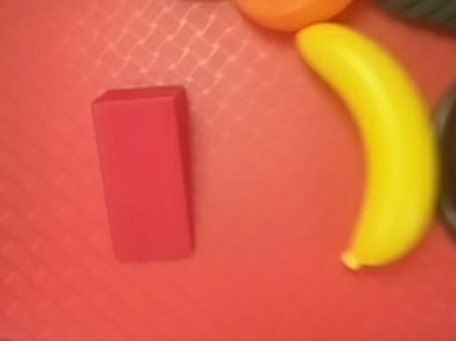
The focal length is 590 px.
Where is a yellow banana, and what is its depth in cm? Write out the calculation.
Pixel: (385, 103)
Edges: (353, 31), (401, 256)
Size in the image = √((401 - 353)² + (256 - 31)²) = 230 px
True size ≈ 8.2 cm
Distance from the camera = focal length × true size / size in the image = 590 × 8.2 / 230 = 21.0 cm
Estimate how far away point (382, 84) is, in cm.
20.3
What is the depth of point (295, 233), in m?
0.22
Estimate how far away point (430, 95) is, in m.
0.22
